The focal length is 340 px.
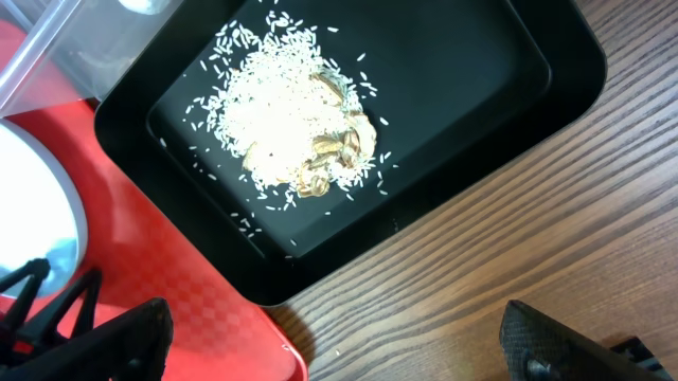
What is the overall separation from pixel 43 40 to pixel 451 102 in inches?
8.62

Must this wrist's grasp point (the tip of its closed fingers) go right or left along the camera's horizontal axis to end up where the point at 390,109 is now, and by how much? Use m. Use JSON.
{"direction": "right", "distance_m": 0.037}

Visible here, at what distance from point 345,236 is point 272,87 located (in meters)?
0.122

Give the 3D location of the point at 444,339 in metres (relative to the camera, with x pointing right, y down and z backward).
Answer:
(0.093, 0.129, -0.294)

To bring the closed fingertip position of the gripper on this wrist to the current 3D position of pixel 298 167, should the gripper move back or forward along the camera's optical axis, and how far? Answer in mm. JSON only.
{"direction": "forward", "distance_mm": 156}

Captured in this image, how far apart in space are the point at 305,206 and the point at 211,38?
137 mm

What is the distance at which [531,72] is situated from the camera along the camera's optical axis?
0.696 feet

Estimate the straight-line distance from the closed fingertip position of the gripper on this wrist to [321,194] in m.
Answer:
0.167

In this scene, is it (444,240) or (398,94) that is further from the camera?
(444,240)

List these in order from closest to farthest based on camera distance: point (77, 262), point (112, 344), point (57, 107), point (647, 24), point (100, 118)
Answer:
point (112, 344) < point (647, 24) < point (100, 118) < point (57, 107) < point (77, 262)

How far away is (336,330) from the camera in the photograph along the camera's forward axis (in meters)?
0.311

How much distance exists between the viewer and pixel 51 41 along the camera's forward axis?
15.3 centimetres

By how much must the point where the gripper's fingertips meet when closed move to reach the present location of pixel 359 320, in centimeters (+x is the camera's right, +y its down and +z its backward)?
(2.1, 8.0, -20.7)

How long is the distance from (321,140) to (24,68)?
158 millimetres

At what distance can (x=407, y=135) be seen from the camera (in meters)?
0.237

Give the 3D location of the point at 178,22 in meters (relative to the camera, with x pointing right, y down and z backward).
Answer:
(-0.094, -0.100, -0.203)

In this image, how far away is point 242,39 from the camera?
23.2 cm

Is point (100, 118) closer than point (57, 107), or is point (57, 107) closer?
point (100, 118)

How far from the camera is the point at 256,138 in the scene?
251mm

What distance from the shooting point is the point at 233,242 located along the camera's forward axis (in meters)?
0.278

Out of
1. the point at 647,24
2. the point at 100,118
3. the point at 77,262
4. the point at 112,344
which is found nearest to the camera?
the point at 112,344

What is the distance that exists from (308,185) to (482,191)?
12.5 centimetres

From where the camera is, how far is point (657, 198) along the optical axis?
22.6 cm

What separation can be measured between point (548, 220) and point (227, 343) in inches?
11.91

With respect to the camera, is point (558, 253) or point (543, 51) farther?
point (558, 253)

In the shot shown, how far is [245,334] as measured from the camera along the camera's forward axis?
12.89 inches

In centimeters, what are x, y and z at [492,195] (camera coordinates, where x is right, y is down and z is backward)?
(11.1, 0.4, -24.4)
